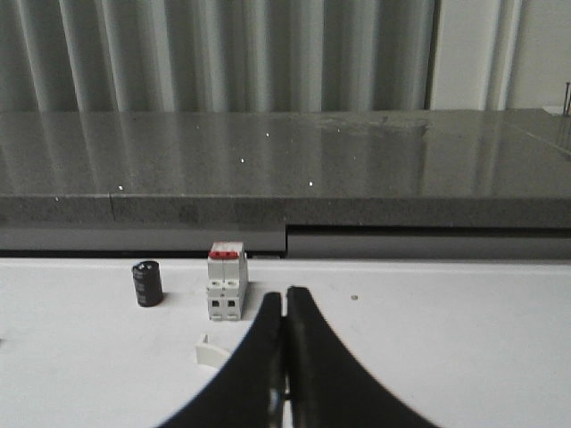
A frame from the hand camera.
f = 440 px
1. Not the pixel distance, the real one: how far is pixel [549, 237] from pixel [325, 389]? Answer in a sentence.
Between pixel [549, 237] and pixel [325, 389], the distance is 62.8 cm.
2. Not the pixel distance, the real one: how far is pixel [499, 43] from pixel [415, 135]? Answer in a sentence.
Between pixel [499, 43] and pixel [415, 135], the distance is 38.3 cm.
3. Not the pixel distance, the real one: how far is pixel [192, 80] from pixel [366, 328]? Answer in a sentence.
Between pixel [192, 80] and pixel [366, 328], the distance is 82.4 cm.
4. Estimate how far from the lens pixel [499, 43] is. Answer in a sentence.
From the lens, pixel [499, 43] is about 103.4 cm away.
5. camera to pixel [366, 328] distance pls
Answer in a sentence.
Along the camera's viewing axis, pixel [366, 328] is 47.4 cm out.
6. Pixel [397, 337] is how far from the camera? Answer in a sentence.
From the lens, pixel [397, 337] is about 46.0 cm away.
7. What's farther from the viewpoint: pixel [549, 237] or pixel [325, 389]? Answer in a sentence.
Of pixel [549, 237] and pixel [325, 389], the one sitting further away is pixel [549, 237].
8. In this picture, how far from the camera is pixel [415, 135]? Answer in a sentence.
Pixel [415, 135] sits 86.5 cm from the camera.
